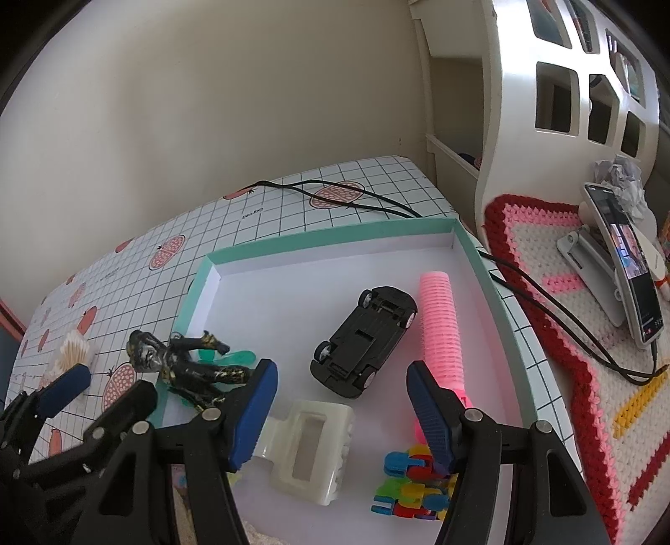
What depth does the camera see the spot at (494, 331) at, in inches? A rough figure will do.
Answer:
6 in
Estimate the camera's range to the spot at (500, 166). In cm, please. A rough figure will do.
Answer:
17 cm
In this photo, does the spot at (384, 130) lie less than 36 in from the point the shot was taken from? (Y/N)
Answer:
Y
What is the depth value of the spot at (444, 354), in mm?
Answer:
127 mm
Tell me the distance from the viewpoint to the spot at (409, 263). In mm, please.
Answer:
205 mm
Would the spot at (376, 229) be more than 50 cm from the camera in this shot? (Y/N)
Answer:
N
